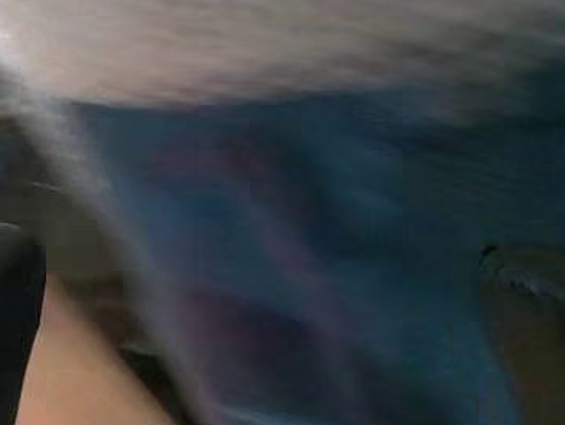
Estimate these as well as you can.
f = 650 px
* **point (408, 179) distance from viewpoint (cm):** 21
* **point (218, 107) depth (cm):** 20
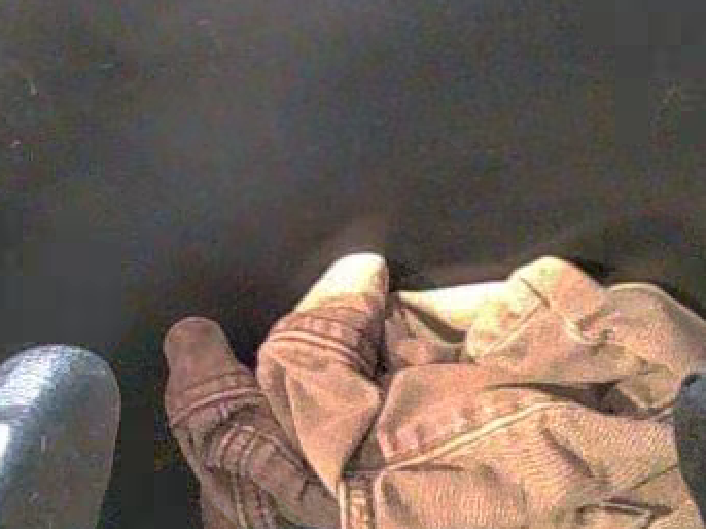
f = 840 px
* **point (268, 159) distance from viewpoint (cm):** 24
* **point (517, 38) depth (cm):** 19
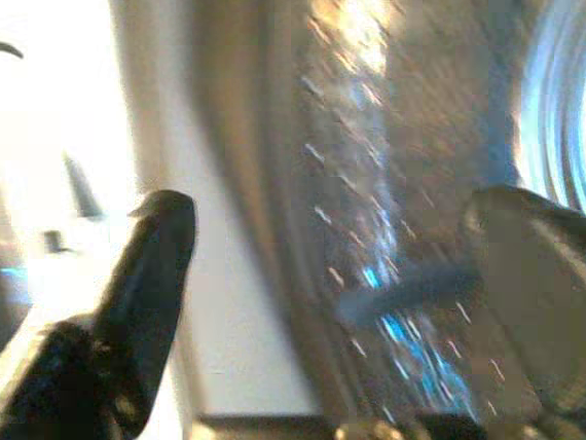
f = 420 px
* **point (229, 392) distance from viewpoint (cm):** 25
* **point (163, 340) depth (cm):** 7
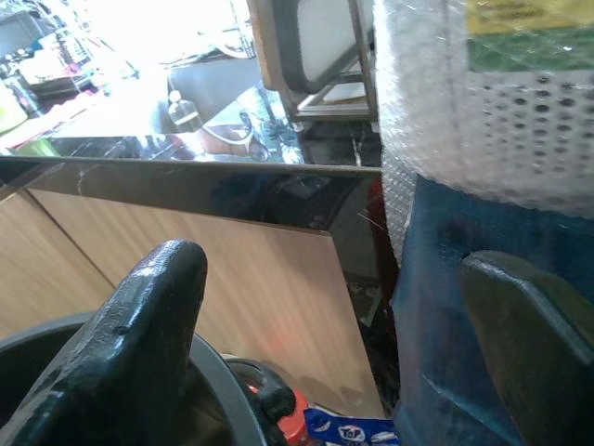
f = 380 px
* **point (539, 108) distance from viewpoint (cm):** 14
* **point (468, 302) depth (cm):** 10
